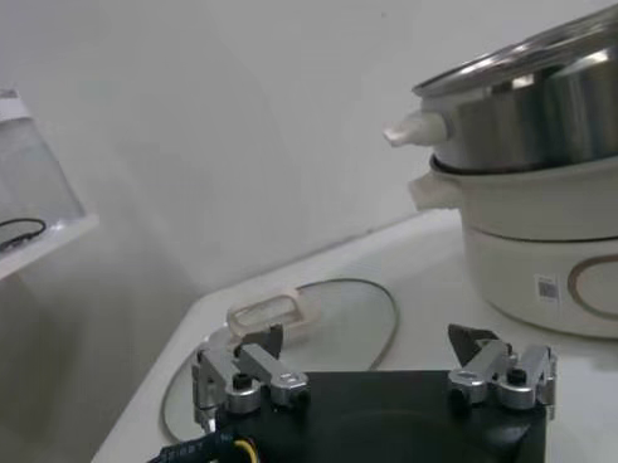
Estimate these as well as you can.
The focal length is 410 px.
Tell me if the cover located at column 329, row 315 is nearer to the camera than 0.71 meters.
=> Yep
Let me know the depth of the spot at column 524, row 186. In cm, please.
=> 27.4
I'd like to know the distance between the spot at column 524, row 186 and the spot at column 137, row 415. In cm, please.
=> 45.9
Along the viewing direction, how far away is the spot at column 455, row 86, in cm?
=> 28.4
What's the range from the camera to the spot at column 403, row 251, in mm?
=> 600
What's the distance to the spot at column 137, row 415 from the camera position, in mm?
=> 474
